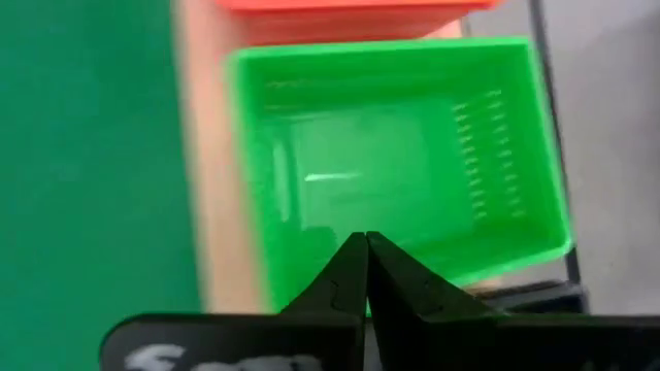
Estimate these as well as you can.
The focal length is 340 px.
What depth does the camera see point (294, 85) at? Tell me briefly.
Roughly 170 mm.
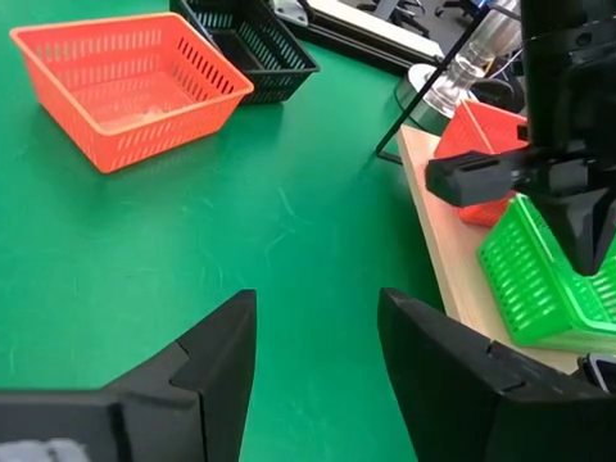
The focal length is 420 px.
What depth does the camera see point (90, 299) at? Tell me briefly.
Roughly 246 mm.
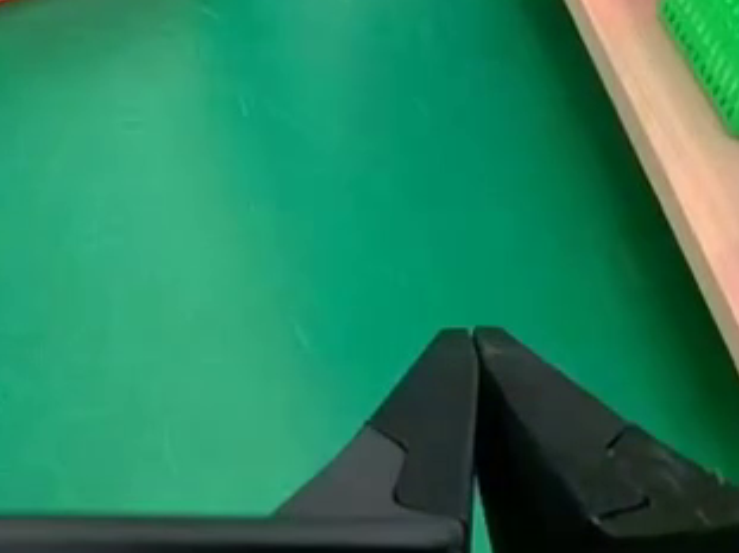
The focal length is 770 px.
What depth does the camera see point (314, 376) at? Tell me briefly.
Roughly 301 mm.
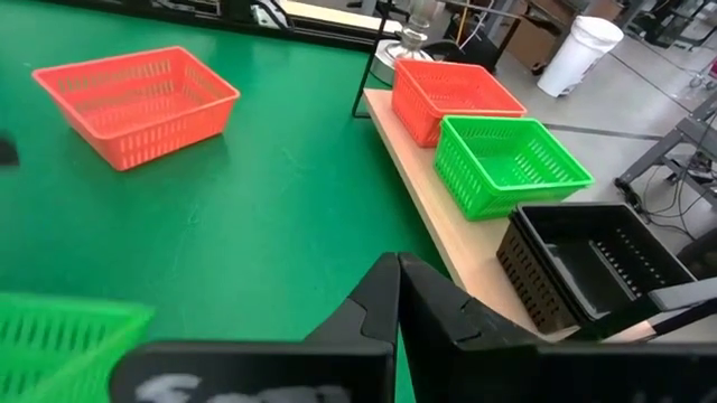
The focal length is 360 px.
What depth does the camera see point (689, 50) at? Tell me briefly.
Roughly 4553 mm.
